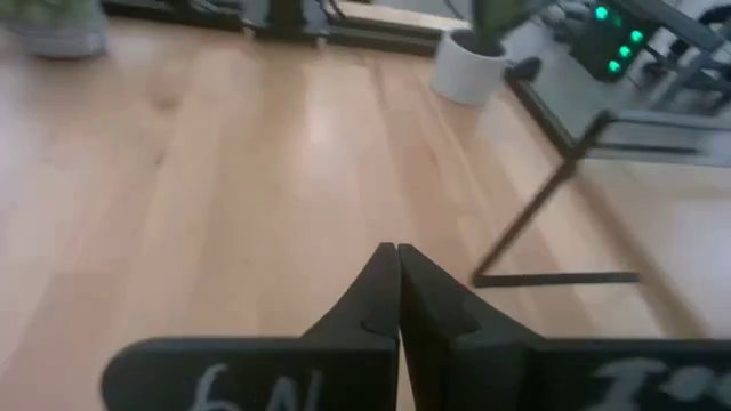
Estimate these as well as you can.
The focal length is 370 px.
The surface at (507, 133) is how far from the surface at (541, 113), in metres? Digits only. 0.078
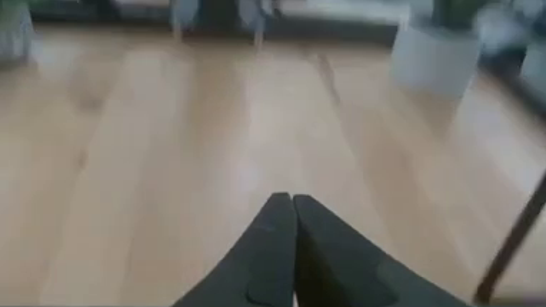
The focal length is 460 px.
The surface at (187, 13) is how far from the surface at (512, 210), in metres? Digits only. 0.443
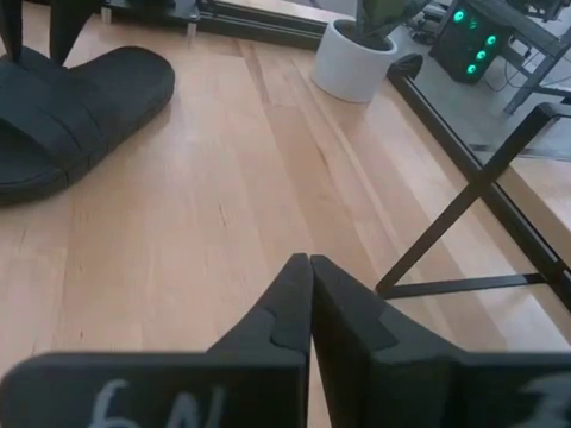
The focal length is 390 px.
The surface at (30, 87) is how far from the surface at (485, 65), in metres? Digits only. 3.598
